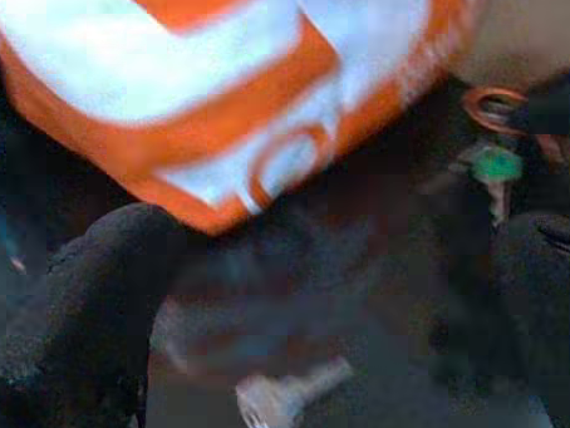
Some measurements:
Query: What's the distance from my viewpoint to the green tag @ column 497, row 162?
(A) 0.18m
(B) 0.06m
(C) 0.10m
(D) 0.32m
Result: D
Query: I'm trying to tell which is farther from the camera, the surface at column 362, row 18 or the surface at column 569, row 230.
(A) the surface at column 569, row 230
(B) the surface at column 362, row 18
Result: B
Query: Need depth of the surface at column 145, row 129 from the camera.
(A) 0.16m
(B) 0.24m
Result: B
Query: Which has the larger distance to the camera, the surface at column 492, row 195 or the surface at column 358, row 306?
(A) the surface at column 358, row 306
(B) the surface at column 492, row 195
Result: B
